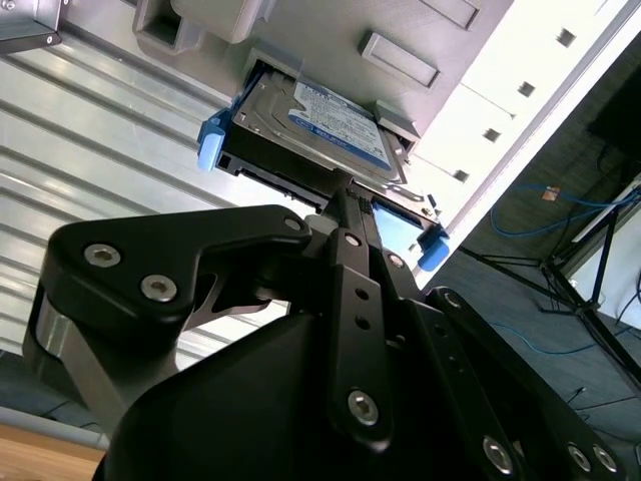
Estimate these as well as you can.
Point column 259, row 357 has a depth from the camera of 74 millimetres.
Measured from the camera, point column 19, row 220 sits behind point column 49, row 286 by 288 millimetres.
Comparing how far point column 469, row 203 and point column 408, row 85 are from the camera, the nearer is point column 408, row 85.
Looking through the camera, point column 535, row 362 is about 1644 millimetres away.
